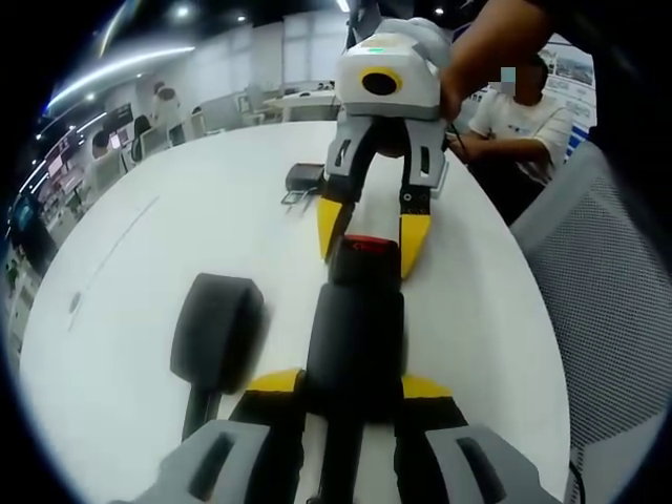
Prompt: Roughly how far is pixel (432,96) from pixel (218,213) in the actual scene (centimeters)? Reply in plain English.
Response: Going straight from pixel (432,96) to pixel (218,213) covers 25.0 cm.

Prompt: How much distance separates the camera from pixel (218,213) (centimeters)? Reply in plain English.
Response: Pixel (218,213) appears at a camera distance of 23.0 cm.

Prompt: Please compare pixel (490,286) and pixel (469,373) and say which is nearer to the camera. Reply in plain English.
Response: Of pixel (490,286) and pixel (469,373), the shallower in depth is pixel (469,373).

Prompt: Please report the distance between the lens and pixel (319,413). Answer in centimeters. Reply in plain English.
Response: In this image, the depth of pixel (319,413) is roughly 9.7 cm.

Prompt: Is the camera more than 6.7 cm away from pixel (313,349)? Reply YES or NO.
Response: YES

